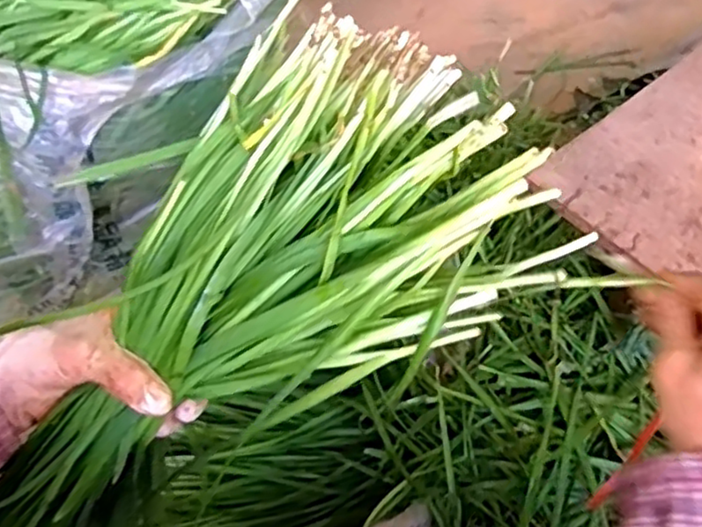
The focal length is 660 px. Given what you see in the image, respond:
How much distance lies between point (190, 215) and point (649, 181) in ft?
1.282

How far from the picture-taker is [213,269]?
35.8 cm

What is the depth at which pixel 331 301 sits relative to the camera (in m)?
0.353

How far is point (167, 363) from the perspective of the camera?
0.383m

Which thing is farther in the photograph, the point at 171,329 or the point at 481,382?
the point at 481,382

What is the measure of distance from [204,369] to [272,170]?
0.402 ft

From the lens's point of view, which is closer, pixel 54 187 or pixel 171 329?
pixel 171 329

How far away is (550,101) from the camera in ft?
3.657

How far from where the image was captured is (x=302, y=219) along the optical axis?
361 millimetres

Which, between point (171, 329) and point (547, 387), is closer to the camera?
point (171, 329)

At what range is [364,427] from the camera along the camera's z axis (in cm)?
68.9

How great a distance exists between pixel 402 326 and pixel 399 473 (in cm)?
34.6

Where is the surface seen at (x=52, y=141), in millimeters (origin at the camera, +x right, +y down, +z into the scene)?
(-244, -101, 581)

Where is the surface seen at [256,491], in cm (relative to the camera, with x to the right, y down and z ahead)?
(-9.7, 24.4, 72.4)

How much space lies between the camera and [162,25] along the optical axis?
0.558m

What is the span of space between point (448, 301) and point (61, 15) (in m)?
0.411

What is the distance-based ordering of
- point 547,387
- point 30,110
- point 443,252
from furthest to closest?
point 547,387, point 30,110, point 443,252

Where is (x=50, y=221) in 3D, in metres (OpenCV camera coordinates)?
(-0.277, -0.039, 0.655)

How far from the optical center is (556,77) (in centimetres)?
112.8

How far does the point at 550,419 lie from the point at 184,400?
385 millimetres

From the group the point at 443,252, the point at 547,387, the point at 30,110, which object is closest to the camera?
the point at 443,252

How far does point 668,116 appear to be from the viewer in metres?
0.587

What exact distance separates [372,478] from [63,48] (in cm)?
48.9
